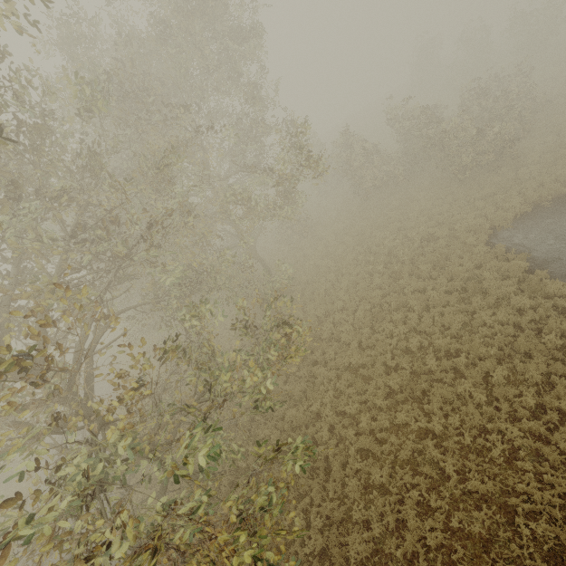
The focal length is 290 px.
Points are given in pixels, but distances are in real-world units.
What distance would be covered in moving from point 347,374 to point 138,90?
13.9 m

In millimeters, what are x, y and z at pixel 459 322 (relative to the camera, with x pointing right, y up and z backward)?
(7526, -1693, -12385)

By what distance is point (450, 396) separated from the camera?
1027 cm

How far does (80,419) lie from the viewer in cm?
458

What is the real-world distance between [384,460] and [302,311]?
8912 millimetres

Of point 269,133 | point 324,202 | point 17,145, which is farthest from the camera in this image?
point 324,202

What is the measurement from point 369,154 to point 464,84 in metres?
8.37

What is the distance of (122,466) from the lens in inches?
225

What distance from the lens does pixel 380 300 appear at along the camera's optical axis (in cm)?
1512

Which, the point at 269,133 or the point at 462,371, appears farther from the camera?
the point at 269,133

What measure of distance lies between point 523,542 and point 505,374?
479cm

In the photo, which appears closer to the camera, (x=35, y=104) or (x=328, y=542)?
(x=35, y=104)

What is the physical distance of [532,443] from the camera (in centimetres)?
842

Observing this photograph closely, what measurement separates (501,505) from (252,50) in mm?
18968

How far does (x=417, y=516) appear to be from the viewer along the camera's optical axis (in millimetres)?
8560

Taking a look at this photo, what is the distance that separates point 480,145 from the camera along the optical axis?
60.6ft

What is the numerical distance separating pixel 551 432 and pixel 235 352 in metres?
9.59

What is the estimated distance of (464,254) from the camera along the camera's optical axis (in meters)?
14.5

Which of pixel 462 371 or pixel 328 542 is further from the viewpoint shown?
pixel 462 371

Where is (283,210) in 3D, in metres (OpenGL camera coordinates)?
(0.01, 3.69, -14.72)

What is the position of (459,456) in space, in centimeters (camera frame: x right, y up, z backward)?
(554, -545, -914)

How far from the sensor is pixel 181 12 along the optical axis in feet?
37.6

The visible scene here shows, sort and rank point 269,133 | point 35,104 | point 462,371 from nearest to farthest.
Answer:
point 35,104 → point 462,371 → point 269,133
